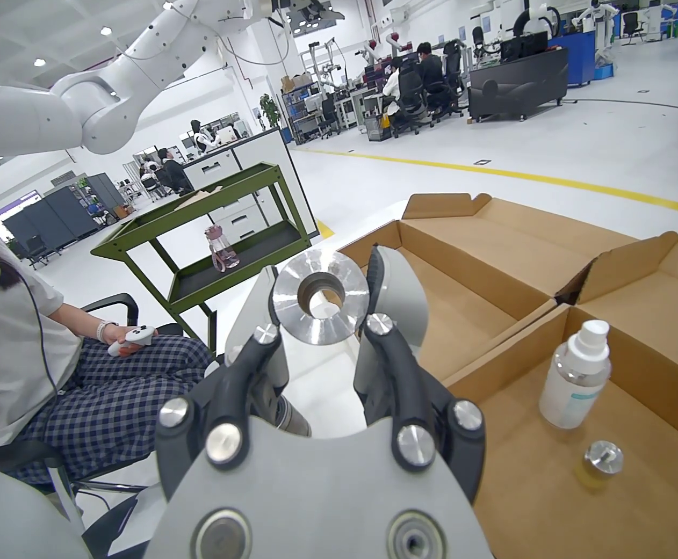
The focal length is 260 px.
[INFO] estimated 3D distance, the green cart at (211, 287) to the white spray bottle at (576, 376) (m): 1.11
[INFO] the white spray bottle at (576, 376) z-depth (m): 0.20
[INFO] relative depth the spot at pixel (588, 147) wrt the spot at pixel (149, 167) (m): -3.18
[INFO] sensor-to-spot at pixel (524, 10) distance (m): 2.48
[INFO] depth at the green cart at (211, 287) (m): 1.04
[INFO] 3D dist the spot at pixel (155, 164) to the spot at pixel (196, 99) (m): 1.81
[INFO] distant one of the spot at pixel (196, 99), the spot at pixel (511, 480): spot at pixel (196, 99)
